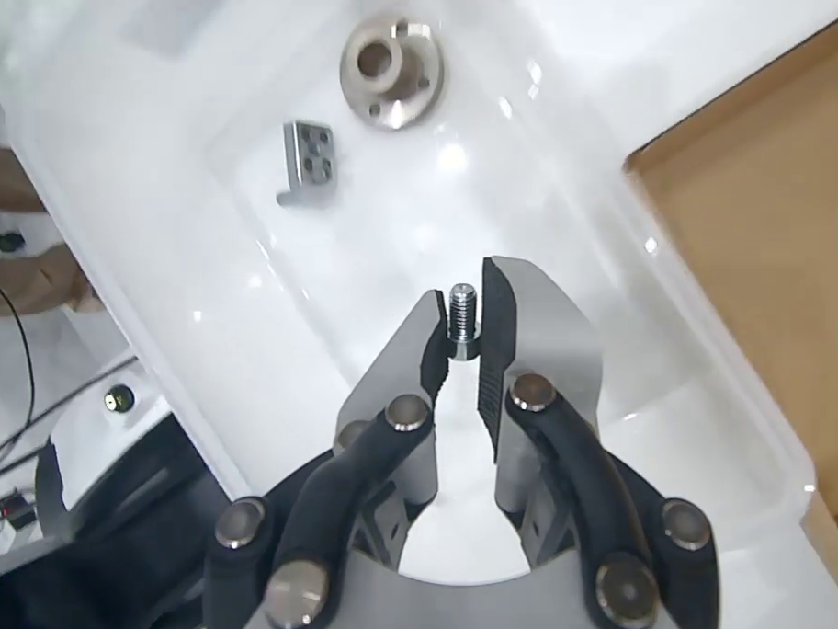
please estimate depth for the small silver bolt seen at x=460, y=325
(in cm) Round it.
I'd say 12 cm.
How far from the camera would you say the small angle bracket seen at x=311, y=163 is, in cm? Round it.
The camera is 24 cm from the small angle bracket seen at x=311, y=163.
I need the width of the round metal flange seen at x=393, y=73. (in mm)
Just about 56 mm.
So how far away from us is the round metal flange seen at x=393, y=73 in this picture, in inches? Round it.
Approximately 9 in.
